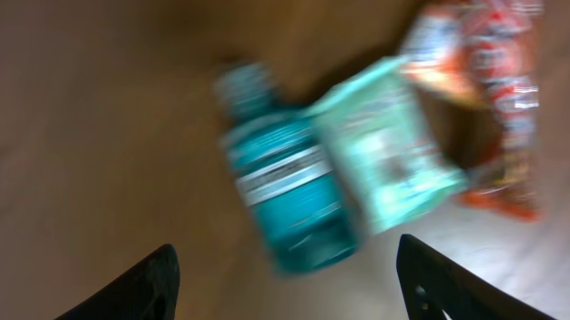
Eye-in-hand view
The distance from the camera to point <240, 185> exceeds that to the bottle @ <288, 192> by 4 cm.
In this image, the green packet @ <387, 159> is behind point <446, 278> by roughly 15 cm.
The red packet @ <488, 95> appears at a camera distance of 23 cm.
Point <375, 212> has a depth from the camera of 23 cm.
